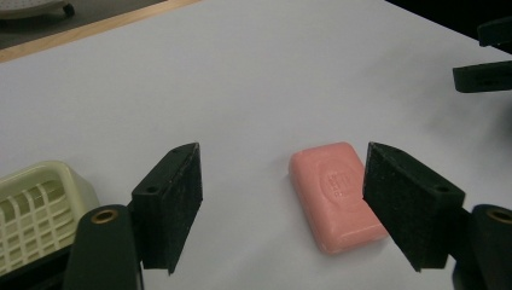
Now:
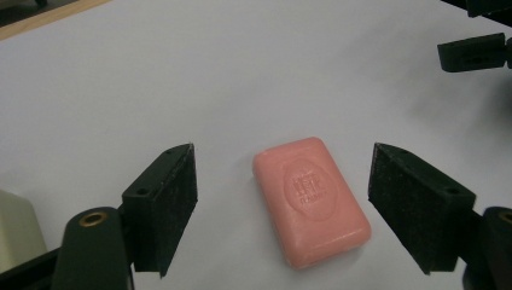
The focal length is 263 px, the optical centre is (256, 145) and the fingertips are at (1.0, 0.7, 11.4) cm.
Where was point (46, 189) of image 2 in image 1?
[105, 174]
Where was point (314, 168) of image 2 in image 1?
[345, 168]
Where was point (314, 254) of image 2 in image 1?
[347, 239]
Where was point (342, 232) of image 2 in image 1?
[371, 222]
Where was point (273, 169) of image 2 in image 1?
[310, 167]
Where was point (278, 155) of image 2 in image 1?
[313, 155]
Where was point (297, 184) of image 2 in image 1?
[332, 180]
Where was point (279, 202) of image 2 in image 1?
[316, 194]
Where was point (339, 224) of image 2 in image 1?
[369, 215]
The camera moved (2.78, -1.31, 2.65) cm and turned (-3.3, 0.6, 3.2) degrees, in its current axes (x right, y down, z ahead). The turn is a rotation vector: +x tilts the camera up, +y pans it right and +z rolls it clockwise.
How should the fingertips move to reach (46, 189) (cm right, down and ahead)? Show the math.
Match in image 1: (105, 174)
Lens distortion: small
With the camera's turn undone = (105, 174) rotated by (3.3, -0.6, -3.2) degrees = (104, 167)
Parallax in x = 104 - 46 = 58 px
Pixels from centre = 104 - 256 = -152 px
Depth = (focal length * move right - pixels from centre * move ahead) / parallax = (263 * 2.78 - (-152) * 2.65) / 58 = (731.14 - (-402.8)) / 58 = 1133.94 / 58 = 19.6 cm
Right of the camera = (x - centre x) * depth / focal length = (46 - 256) * 19.6 / 263 = -15.7 cm
Down from the camera = (y - centre y) * depth / focal length = (189 - 145) * 19.6 / 263 = 3.3 cm
Offset = (right, down, depth) - fingertips = (-15.7, 3.3, 19.6) - (1.0, 0.7, 11.4) = (-16.7, 2.6, 8.2) cm
Between the fingers? no
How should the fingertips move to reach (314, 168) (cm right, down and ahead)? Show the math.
Match in image 1: (345, 168)
Lens distortion: small
With the camera's turn undone = (345, 168) rotated by (3.3, -0.6, -3.2) degrees = (342, 148)
Parallax in x = 342 - 314 = 28 px
Pixels from centre = 342 - 256 = 86 px
Depth = (focal length * move right - pixels from centre * move ahead) / parallax = (263 * 2.78 - 86 * 2.65) / 28 = (731.14 - 227.9) / 28 = 503.24 / 28 = 18.0 cm
Right of the camera = (x - centre x) * depth / focal length = (314 - 256) * 18.0 / 263 = 4.0 cm
Down from the camera = (y - centre y) * depth / focal length = (168 - 145) * 18.0 / 263 = 1.6 cm
Offset = (right, down, depth) - fingertips = (4.0, 1.6, 18.0) - (1.0, 0.7, 11.4) = (3.0, 0.9, 6.6) cm
Between the fingers? no
